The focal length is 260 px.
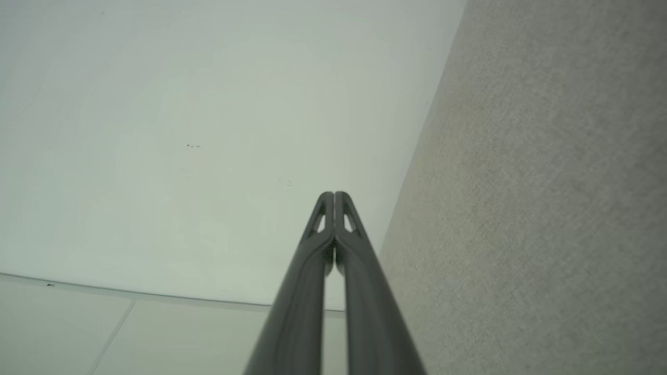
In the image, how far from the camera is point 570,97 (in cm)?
14.5

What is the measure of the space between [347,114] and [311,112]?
0.08 metres

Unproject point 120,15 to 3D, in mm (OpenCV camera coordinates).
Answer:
(-417, -333, 477)

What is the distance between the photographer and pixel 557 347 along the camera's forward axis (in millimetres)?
140

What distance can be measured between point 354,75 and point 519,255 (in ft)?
1.54

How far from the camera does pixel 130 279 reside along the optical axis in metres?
0.91

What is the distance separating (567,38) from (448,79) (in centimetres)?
16.6

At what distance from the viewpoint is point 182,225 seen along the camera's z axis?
75.5 cm

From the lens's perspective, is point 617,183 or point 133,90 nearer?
point 617,183

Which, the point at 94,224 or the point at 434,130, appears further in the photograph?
the point at 94,224

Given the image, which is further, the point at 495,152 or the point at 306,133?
the point at 306,133

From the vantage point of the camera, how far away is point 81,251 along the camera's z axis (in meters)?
0.82

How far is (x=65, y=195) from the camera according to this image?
0.69m

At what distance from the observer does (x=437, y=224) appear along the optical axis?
0.29 meters

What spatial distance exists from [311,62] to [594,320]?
54.8 centimetres

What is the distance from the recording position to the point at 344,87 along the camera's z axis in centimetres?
55.2

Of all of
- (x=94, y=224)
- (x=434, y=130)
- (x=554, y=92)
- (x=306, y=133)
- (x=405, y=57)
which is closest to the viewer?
(x=554, y=92)

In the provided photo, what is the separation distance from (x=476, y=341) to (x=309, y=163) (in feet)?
1.73

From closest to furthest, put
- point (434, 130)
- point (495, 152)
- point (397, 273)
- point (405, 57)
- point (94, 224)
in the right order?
point (495, 152) → point (434, 130) → point (397, 273) → point (405, 57) → point (94, 224)

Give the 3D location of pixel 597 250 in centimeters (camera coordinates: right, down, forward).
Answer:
(13.6, 3.4, 12.3)

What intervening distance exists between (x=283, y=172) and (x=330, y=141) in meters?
0.16

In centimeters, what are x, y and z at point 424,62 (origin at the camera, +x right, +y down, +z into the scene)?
(18.8, -24.7, 51.3)

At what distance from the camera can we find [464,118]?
10.25 inches
